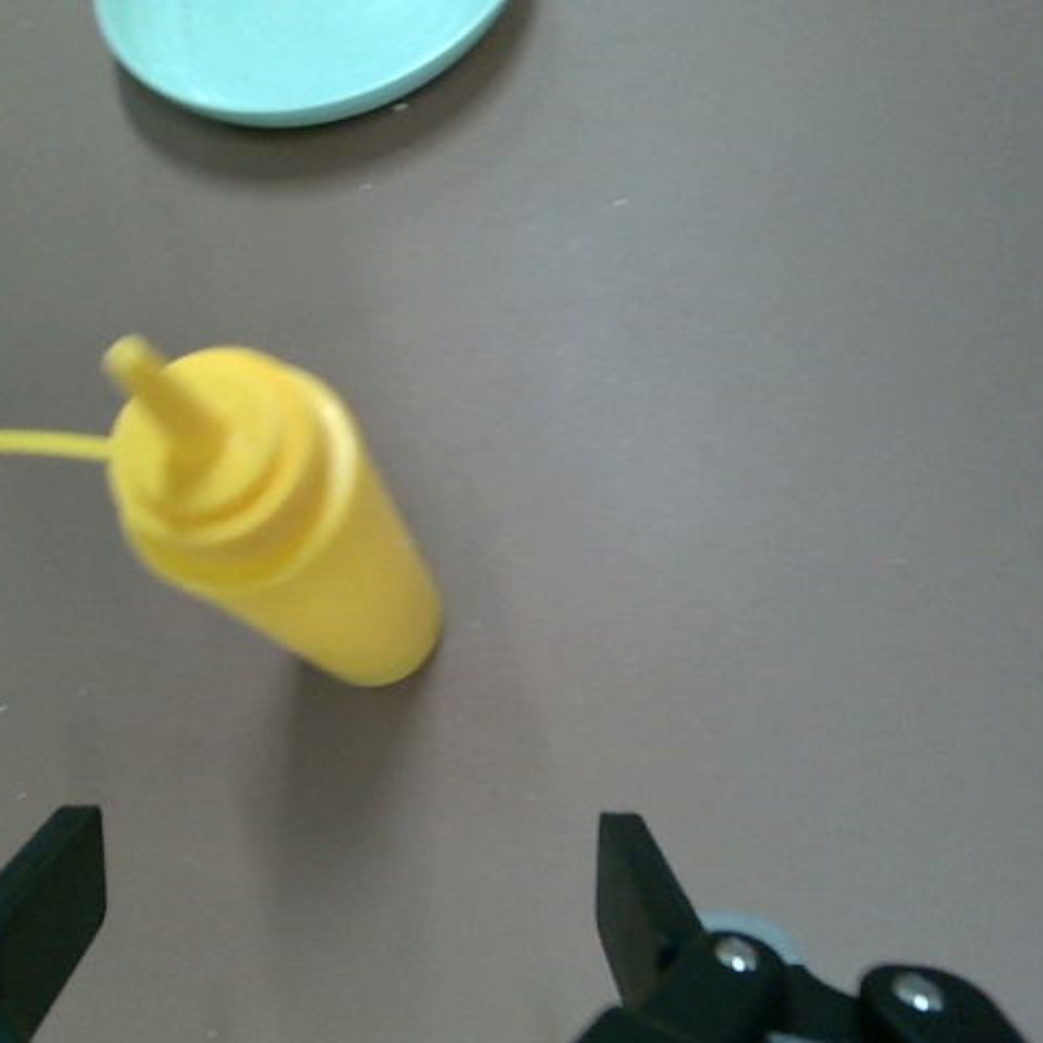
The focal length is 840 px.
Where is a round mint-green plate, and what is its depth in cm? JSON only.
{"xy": [261, 64], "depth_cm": 36.8}
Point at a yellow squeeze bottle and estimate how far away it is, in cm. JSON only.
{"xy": [246, 489], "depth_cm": 14.4}
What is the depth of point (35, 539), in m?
0.320
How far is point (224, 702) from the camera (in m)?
0.287
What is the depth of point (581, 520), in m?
0.285
